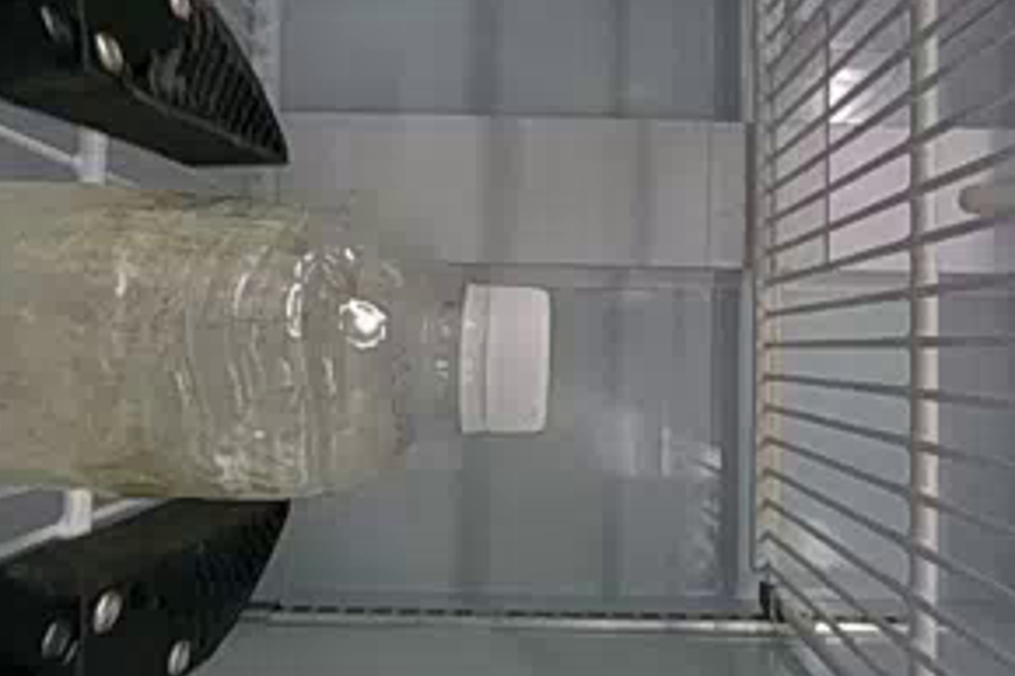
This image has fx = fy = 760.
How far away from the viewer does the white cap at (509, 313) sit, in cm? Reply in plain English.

Measured from the camera, the white cap at (509, 313) is 15.3 cm away.

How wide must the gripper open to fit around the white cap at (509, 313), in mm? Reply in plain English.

Side to side, the width of the white cap at (509, 313) is about 18 mm.

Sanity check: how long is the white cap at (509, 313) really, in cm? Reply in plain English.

A ruler laid along the white cap at (509, 313) would read about 2.9 cm.

